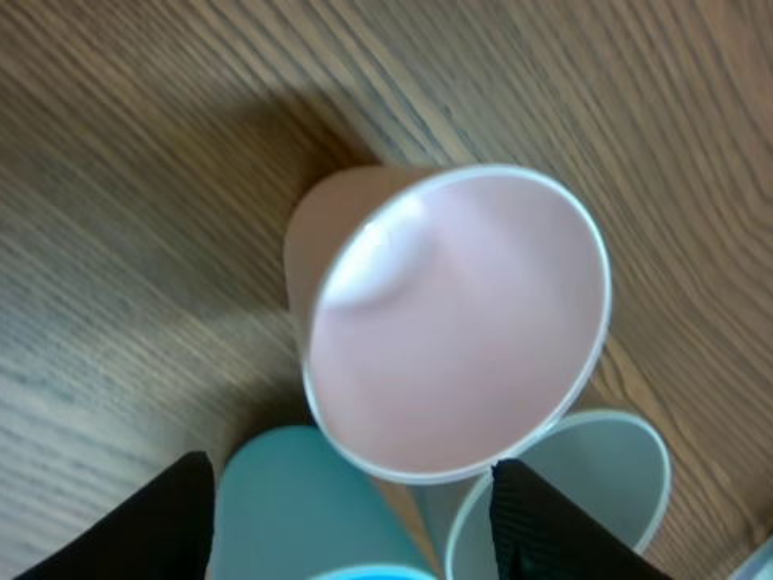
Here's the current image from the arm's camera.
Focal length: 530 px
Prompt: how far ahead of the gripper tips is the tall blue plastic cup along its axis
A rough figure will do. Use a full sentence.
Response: The forward offset of the tall blue plastic cup from the gripper's fingertips along the gripper's axis is 4 centimetres.

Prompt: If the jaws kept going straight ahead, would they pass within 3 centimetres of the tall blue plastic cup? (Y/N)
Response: N

